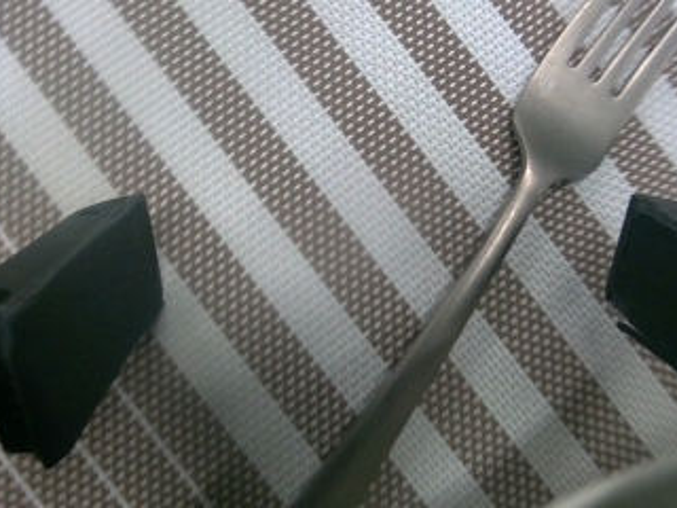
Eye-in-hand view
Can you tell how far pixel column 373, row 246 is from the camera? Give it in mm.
97 mm

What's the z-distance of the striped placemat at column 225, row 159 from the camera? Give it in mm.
97 mm

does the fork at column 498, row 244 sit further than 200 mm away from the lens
nope

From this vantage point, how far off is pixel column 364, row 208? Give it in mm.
97 mm

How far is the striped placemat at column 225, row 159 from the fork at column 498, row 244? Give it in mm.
60 mm

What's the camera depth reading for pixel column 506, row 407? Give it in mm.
96 mm

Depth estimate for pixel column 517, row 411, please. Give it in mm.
96 mm

